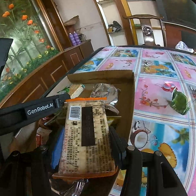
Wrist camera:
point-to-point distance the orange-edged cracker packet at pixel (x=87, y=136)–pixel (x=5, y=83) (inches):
38.9
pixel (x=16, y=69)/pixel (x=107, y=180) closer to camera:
pixel (x=107, y=180)
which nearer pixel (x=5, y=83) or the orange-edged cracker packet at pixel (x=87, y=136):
orange-edged cracker packet at pixel (x=87, y=136)
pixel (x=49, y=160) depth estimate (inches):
2.3
